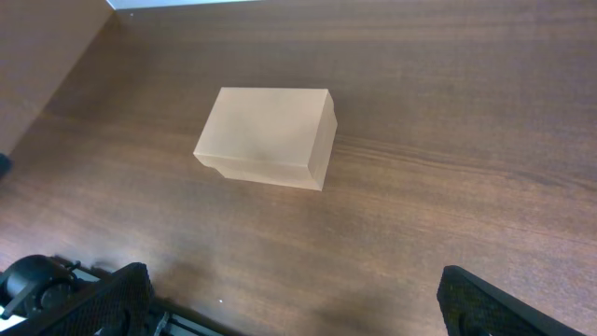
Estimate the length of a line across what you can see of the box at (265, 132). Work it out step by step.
Physical span ≈ 15.5 cm
Edge pixels: (259, 181), (272, 89)
Span in the image = √((272 - 259)² + (181 - 89)²) = 93 px
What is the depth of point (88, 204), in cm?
64.3
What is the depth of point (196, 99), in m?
0.693
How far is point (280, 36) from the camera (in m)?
0.708
